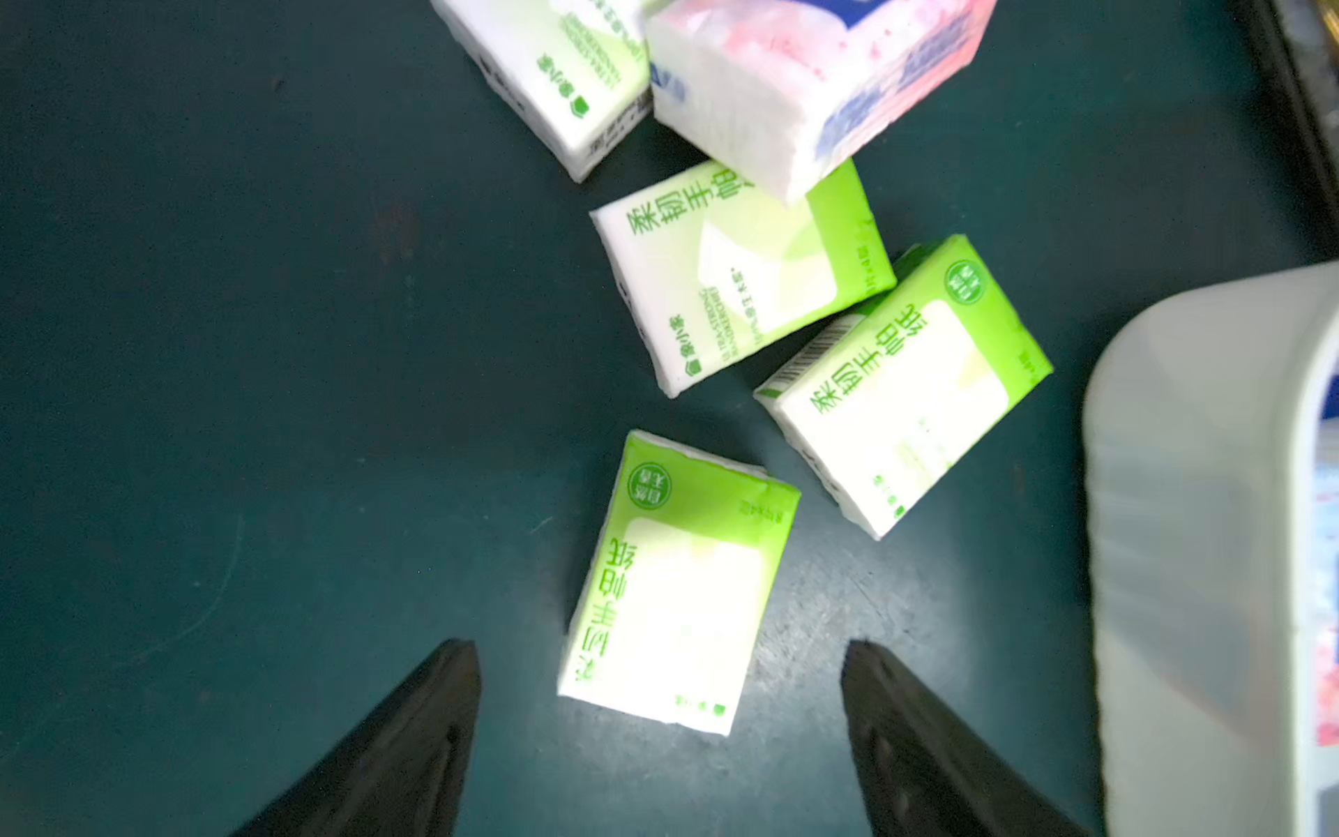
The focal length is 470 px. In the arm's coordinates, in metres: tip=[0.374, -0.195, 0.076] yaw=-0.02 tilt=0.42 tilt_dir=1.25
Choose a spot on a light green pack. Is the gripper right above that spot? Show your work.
Light green pack: at (699, 518)
Going straight down, the gripper lands at: (646, 589)
Offset right in the picture ≈ 0.015 m
Offset up in the picture ≈ 0.019 m
Picture right, in the arm's axes = (cos(yaw), sin(yaw)) = (cos(-0.02), sin(-0.02)) = (1.000, -0.020)
Picture up, in the arm's axes = (-sin(yaw), cos(yaw)) = (0.020, 1.000)
Move = offset right · picture right + offset up · picture up = 0.015 · (1.000, -0.020) + 0.019 · (0.020, 1.000) = (0.015, 0.019) m
New position = tip + move = (0.374, -0.195) + (0.015, 0.019) = (0.389, -0.176) m
Length of the move = √(0.015² + 0.019²) = 0.024 m
Lined up (within 0.02 m)? 0.024 ≥ 0.02, so no
